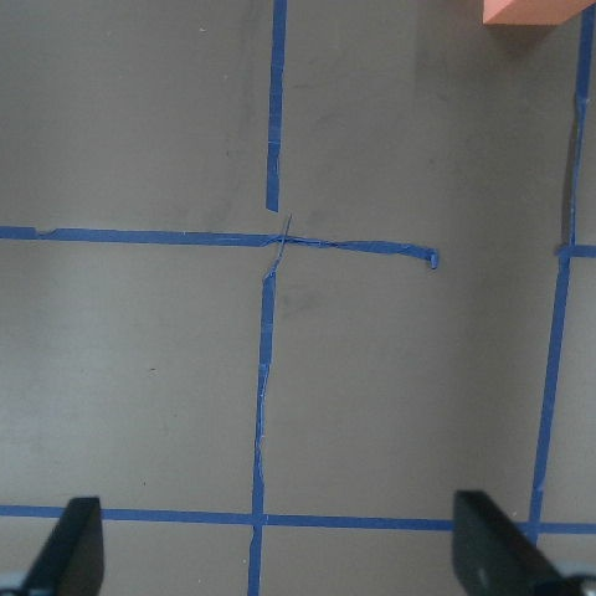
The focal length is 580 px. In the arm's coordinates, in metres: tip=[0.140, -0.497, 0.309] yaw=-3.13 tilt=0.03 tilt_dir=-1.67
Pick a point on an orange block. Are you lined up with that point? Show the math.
Orange block: at (508, 18)
Where the gripper would land: (248, 343)
Error right in the picture ≈ 0.198 m
Error up in the picture ≈ 0.242 m
Picture right, in the arm's axes = (cos(yaw), sin(yaw)) = (cos(-3.13), sin(-3.13)) = (-1.000, -0.012)
Picture up, in the arm's axes = (-sin(yaw), cos(yaw)) = (0.012, -1.000)
Move = error right × picture right + error up × picture up = 0.198 × (-1.000, -0.012) + 0.242 × (0.012, -1.000) = (-0.195, -0.244) m
Target = tip + move = (0.140, -0.497) + (-0.195, -0.244) = (-0.055, -0.741) m
Length of the move = √((-0.195)² + (-0.244)²) = 0.312 m
Lined up (within 0.02 m)? 0.312 ≥ 0.02, so no
